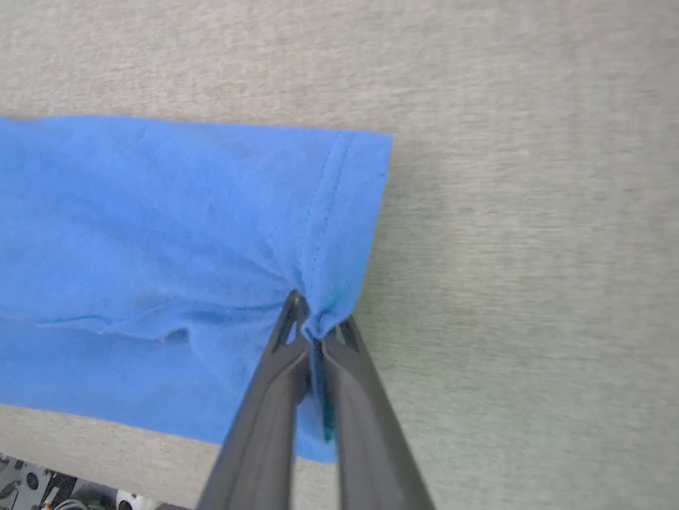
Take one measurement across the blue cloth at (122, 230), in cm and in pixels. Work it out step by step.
True span: about 12.9 cm
Edge pixels: (111, 420), (129, 118)
Span in the image = sqrt((129 - 111)^2 + (420 - 118)^2) = 303 px
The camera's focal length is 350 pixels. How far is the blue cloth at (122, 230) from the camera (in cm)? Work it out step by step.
Distance from the camera = focal length * true span / span in the image = 350 * 12.9 / 303 = 14.9 cm
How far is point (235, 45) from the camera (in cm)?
13.8
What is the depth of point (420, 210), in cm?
12.4
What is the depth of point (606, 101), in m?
0.111
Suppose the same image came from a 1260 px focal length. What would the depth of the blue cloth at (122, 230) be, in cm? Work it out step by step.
Distance from the camera = focal length * true span / span in the image = 1260 * 12.9 / 303 = 53.6 cm
